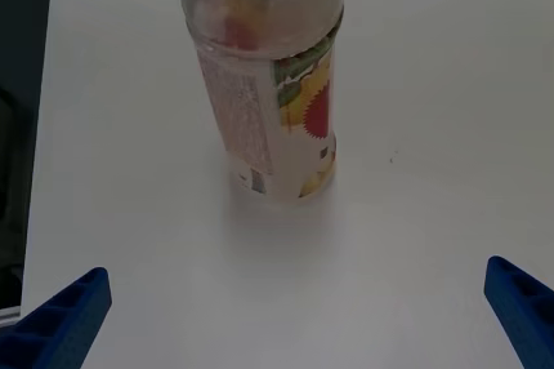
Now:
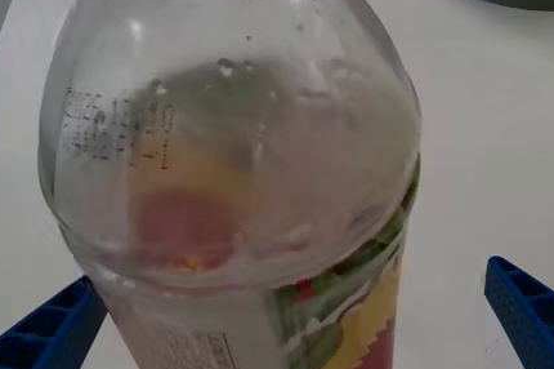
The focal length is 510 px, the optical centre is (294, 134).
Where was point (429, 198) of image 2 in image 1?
[395, 35]
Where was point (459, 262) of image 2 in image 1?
[402, 78]
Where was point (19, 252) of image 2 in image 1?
[117, 45]
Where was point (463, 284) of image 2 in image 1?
[401, 92]
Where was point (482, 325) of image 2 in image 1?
[406, 116]
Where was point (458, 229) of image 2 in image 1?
[408, 57]
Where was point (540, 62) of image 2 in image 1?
out of view
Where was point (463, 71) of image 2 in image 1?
out of view
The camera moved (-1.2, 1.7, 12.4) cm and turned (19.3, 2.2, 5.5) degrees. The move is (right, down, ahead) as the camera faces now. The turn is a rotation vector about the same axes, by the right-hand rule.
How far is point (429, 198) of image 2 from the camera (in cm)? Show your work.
Match in image 1: (395, 35)
Lens distortion: small
Without the rotation = (395, 35) rotated by (-19.3, -2.2, -5.5) degrees = (372, 200)
Shift in x = 372 - 429 = -57 px
Pixels from centre = 372 - 294 = 78 px
Depth = (focal length · move right - pixels from centre · move ahead) / shift = (510 · (-1.2) - 78 · 12.4) / (-57) = (-612 - 967.2) / (-57) = -1579.2 / (-57) = 27.7 cm
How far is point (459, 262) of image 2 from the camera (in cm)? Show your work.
Match in image 1: (402, 78)
Lens distortion: small
Without the rotation = (402, 78) rotated by (-19.3, -2.2, -5.5) degrees = (386, 242)
Shift in x = 386 - 459 = -73 px
Pixels from centre = 386 - 294 = 92 px
Depth = (focal length · move right - pixels from centre · move ahead) / shift = (510 · (-1.2) - 92 · 12.4) / (-73) = (-612 - 1140.8) / (-73) = -1752.8 / (-73) = 24.0 cm
